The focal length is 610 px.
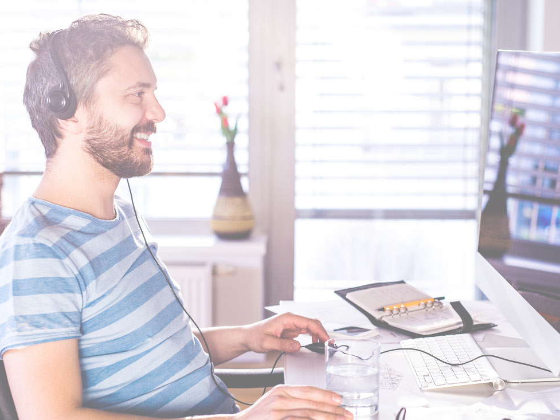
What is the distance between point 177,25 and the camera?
2.59 m

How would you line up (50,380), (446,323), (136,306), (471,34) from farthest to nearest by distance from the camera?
(471,34) → (446,323) → (136,306) → (50,380)

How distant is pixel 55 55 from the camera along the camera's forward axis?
1079 millimetres

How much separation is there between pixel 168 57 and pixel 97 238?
1698 mm

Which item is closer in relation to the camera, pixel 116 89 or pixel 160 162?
pixel 116 89

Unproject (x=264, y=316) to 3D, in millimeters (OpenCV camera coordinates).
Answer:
(-65, 447, 2564)

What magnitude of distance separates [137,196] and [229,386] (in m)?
1.62

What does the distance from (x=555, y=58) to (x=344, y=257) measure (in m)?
1.84

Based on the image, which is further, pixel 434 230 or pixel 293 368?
pixel 434 230

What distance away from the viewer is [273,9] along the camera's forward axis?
256cm

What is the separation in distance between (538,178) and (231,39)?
6.04ft

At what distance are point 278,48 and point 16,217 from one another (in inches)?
69.7

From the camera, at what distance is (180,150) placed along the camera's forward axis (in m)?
2.64

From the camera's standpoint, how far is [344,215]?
2.68 metres

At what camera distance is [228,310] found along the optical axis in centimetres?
255

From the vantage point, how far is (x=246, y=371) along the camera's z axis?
1.25 m

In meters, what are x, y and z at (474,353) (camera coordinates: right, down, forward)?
(0.36, 0.26, 1.11)

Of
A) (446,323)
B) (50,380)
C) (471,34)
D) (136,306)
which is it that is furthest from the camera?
(471,34)

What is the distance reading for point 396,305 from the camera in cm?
135

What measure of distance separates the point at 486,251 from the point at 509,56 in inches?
15.4

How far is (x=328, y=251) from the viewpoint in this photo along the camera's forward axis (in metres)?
2.72

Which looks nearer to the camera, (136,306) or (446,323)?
(136,306)

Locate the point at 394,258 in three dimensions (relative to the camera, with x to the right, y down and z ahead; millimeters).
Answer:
(508, 217, 2716)
